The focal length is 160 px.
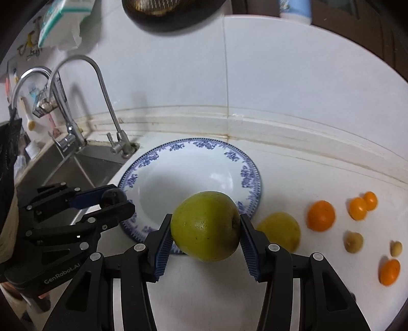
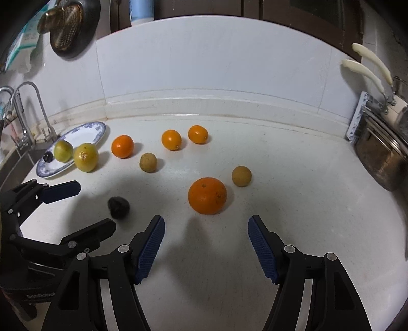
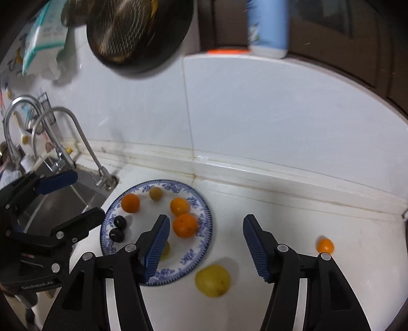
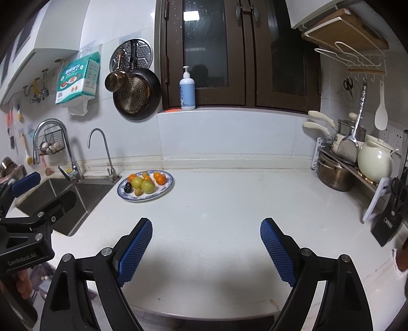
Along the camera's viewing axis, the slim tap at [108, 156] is 58cm out.
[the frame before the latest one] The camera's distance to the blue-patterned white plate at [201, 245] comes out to 23cm.
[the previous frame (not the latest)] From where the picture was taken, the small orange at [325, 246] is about 19cm away.
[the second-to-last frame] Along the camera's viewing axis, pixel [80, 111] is 34cm out.
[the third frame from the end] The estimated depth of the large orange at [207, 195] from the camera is 15cm.
